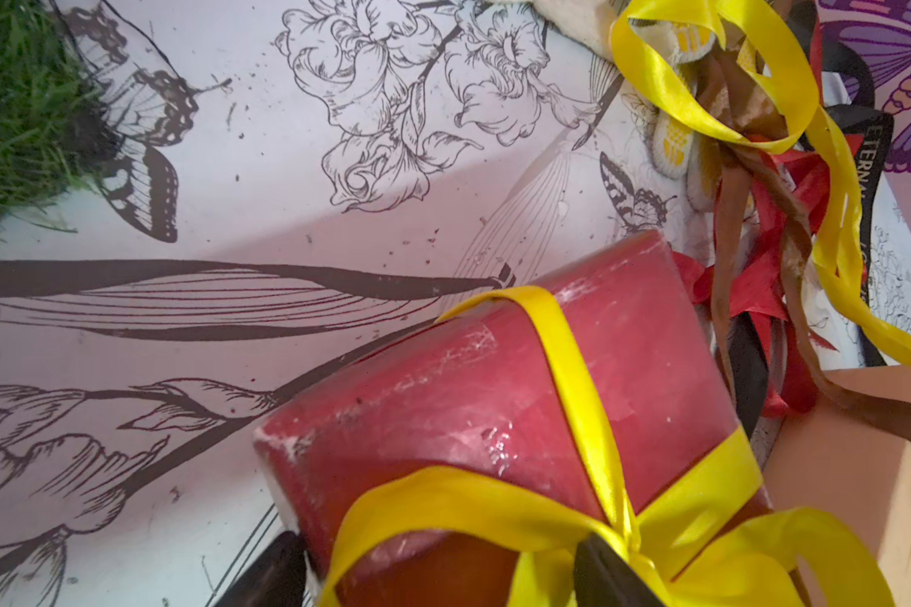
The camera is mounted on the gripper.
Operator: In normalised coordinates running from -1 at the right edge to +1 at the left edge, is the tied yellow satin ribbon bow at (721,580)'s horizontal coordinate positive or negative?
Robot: Negative.
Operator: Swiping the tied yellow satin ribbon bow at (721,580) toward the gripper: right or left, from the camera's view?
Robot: Left.
